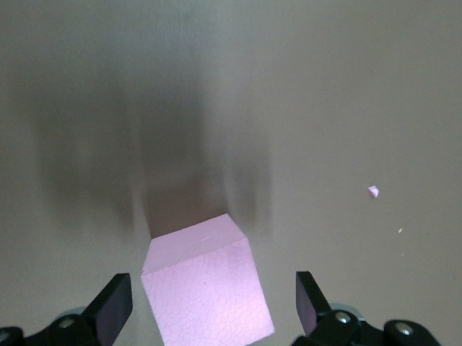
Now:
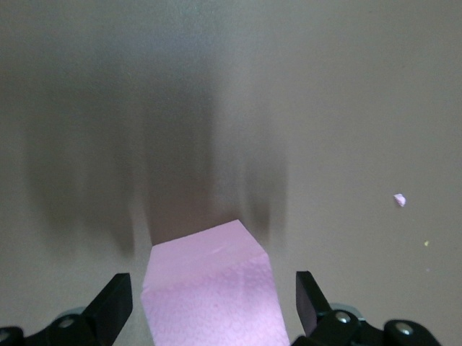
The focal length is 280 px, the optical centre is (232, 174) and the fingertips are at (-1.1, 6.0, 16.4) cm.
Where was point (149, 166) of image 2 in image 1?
[146, 166]
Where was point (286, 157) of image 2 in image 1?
[269, 155]
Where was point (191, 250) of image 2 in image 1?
[184, 240]
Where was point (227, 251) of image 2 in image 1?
[214, 238]
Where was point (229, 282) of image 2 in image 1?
[216, 262]
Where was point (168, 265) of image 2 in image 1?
[164, 252]
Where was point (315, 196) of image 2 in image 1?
[296, 191]
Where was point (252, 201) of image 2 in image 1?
[239, 197]
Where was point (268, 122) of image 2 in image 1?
[253, 123]
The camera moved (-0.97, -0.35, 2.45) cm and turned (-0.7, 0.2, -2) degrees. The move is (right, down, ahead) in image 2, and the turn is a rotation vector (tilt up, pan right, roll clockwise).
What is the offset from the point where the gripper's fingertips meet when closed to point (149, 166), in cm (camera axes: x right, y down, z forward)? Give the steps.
In image 1: (146, 166)
Lens distortion: small
Without the rotation = (146, 166) rotated by (0.7, -0.2, 2) degrees = (145, 160)
Parallax in y = 160 − 166 = -6 px, too small to triangulate
Depth ≈ 17.5 cm
Right of the camera = (x − centre x) × depth ÷ focal length = (149 − 232) × 17.5 ÷ 280 = -5.2 cm
Down from the camera = (y − centre y) × depth ÷ focal length = (166 − 174) × 17.5 ÷ 280 = -0.5 cm
Offset = (right, down, depth) − fingertips = (-5.2, -0.5, 17.5) − (-1.1, 6.0, 16.4) = (-4.1, -6.5, 1.1) cm
Is that point where the fingertips would close? no
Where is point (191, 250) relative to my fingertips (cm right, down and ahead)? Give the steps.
In image 1: (184, 240)
Lens distortion: small
Without the rotation = (184, 240) rotated by (0.7, -0.2, 2) degrees = (181, 235)
Parallax in y = 235 − 250 = -15 px
Pixels from centre = 235 − 174 = 61 px
Depth = (focal length × move down − pixels from centre × move ahead) ÷ parallax = (280 × (-0.35) − 61 × 2.45) ÷ (-15) = (-98 − 149.45) ÷ (-15) = -247.45 ÷ (-15) = 16.5 cm
Right of the camera = (x − centre x) × depth ÷ focal length = (191 − 232) × 16.5 ÷ 280 = -2.4 cm
Down from the camera = (y − centre y) × depth ÷ focal length = (250 − 174) × 16.5 ÷ 280 = 4.5 cm
Offset = (right, down, depth) − fingertips = (-2.4, 4.5, 16.5) − (-1.1, 6.0, 16.4) = (-1.3, -1.5, 0.1) cm
Is that point where the fingertips would close? maybe
